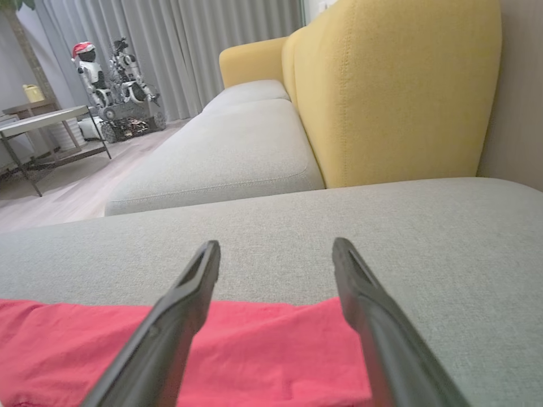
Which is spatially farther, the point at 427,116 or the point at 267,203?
the point at 427,116

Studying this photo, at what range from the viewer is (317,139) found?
76.4cm

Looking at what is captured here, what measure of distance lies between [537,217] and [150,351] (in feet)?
1.443

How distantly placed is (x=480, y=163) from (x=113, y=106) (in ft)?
11.326

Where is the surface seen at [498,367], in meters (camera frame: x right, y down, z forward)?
(0.159, 0.114, 0.180)

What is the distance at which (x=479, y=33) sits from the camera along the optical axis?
0.466 metres

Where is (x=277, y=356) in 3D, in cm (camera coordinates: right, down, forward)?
(0.4, 11.2, 19.5)

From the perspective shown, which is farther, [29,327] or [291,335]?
[29,327]

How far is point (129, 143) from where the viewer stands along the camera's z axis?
2.925m

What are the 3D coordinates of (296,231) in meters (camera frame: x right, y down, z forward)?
(0.032, 0.036, 0.352)

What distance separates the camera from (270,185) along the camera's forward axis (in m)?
0.656

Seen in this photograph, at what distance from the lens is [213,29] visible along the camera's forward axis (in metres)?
3.311

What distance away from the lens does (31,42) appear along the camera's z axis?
295.8 cm

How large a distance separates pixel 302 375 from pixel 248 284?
112 mm

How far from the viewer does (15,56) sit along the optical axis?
2.807 m

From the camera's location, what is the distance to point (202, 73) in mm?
3507

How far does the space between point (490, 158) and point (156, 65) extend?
12.351ft

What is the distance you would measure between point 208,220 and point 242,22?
139.04 inches

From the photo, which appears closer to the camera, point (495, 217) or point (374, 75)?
point (495, 217)

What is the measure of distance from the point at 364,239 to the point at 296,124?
82.0cm

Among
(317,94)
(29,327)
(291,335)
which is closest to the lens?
(291,335)

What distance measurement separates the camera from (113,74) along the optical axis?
3.180 meters

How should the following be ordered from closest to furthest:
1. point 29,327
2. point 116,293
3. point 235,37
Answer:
point 29,327, point 116,293, point 235,37
